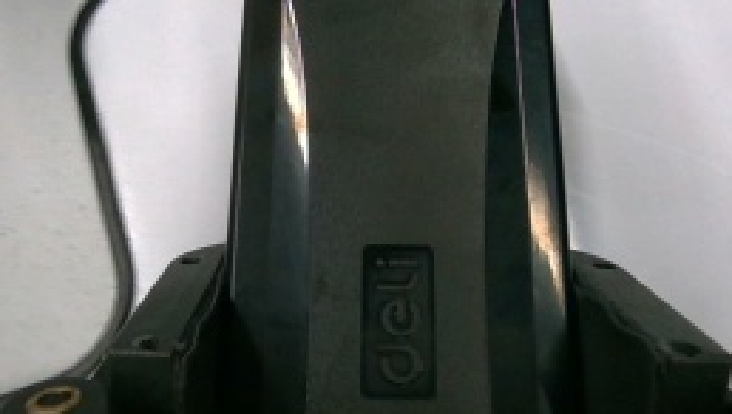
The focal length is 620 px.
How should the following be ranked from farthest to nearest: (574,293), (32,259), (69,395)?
(32,259) → (574,293) → (69,395)

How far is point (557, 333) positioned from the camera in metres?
0.076

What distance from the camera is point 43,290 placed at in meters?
0.117

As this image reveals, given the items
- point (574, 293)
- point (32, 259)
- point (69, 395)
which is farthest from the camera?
point (32, 259)

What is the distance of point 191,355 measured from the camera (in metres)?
0.062

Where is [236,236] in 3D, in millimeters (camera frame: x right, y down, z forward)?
(-17, 4, 79)

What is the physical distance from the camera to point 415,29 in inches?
3.43

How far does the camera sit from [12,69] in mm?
132

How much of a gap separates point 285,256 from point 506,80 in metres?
0.038

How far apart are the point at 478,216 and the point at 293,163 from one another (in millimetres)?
25

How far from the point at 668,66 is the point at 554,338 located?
0.083 metres

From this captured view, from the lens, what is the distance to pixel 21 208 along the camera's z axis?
0.402 feet

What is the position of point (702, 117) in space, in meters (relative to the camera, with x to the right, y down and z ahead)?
(0.067, -0.018, 0.130)

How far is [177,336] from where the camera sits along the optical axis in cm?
6.3

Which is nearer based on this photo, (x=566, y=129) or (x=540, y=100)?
(x=540, y=100)

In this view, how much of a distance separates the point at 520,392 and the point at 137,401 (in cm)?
4.3

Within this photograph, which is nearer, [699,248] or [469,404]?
[469,404]

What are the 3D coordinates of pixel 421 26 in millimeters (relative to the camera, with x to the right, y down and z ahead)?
(7, -25, 87)

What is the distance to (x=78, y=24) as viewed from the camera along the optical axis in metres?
0.134

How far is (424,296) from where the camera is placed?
7.6 cm

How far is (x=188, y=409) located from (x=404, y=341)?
1.05 inches

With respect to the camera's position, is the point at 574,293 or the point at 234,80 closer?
the point at 574,293
